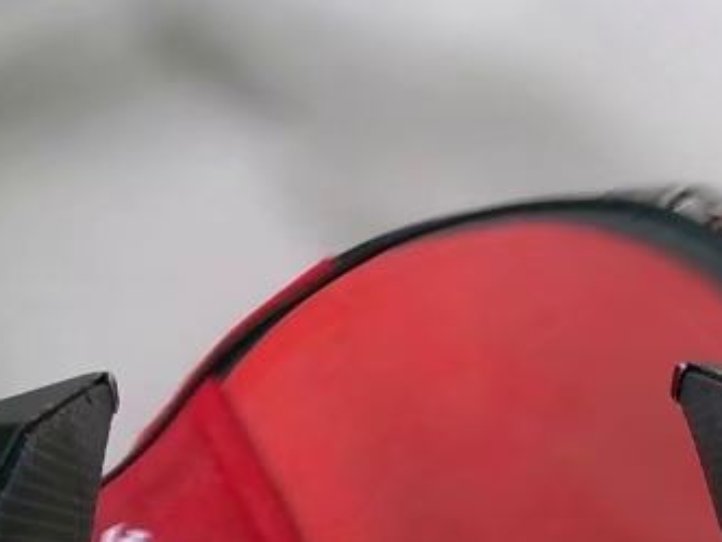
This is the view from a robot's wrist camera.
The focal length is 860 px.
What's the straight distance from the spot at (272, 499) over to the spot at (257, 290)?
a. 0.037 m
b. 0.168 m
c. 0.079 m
c.
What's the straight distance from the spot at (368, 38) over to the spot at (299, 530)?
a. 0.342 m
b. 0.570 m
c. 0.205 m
c.
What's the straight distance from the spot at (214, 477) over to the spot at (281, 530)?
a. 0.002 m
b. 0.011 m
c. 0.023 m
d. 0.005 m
c.
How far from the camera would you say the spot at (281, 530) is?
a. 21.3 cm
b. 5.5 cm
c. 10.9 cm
a.
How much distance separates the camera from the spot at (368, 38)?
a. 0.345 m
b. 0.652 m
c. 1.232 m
a.
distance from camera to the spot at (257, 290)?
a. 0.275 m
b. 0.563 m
a.
